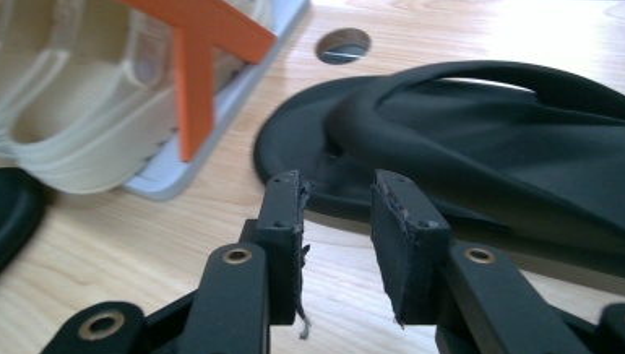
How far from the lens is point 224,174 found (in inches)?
10.28

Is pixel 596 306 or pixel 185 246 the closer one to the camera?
pixel 596 306

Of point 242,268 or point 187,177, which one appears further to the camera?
point 187,177

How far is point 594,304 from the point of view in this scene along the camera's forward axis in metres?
0.170

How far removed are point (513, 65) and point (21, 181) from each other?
1.174 ft

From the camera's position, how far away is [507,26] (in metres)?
0.287

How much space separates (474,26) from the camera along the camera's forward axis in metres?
0.295

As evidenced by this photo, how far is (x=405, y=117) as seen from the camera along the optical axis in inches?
8.70

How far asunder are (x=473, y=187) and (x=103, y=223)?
250 mm

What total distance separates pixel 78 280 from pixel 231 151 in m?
0.137

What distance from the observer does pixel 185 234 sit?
0.784 ft

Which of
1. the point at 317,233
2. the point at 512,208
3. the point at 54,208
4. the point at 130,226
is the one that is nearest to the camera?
the point at 512,208

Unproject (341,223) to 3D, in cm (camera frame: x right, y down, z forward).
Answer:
(1.8, 2.9, 22.1)

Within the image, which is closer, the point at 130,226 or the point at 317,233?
the point at 317,233

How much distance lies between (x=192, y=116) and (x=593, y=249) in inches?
9.61

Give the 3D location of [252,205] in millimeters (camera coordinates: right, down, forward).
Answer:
(-41, 20, 241)

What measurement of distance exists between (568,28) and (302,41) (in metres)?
0.215

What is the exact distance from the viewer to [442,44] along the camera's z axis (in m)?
0.291

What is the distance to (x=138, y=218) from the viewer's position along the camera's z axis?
0.836 ft

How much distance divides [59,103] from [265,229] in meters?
0.269

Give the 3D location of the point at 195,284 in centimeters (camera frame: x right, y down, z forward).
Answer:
(-7.3, 6.7, 21.8)

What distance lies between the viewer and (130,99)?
239 mm

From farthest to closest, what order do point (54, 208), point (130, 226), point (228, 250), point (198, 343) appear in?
point (54, 208) → point (130, 226) → point (228, 250) → point (198, 343)
